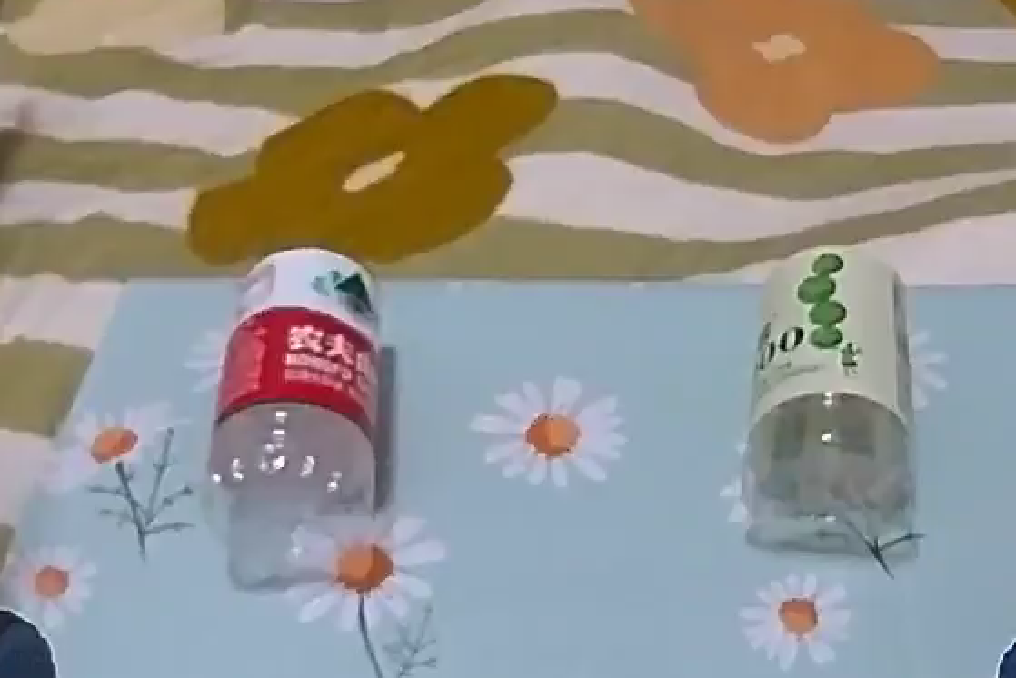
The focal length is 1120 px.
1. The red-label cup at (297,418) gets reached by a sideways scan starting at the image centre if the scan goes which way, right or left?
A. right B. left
B
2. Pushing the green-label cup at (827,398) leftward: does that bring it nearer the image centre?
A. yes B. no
A
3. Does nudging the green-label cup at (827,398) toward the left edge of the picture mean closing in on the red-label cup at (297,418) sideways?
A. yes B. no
A
